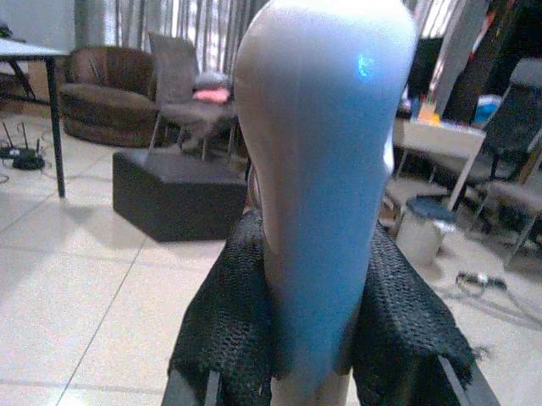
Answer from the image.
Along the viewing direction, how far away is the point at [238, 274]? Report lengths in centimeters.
Roughly 6.6cm.
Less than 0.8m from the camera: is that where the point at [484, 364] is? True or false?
False
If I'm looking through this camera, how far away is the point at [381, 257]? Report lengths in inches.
I'd say 2.8in.
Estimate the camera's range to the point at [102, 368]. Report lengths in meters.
0.878m, roughly.
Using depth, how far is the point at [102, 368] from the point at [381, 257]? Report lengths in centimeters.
I get 101.4cm.
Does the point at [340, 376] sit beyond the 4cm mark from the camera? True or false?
True
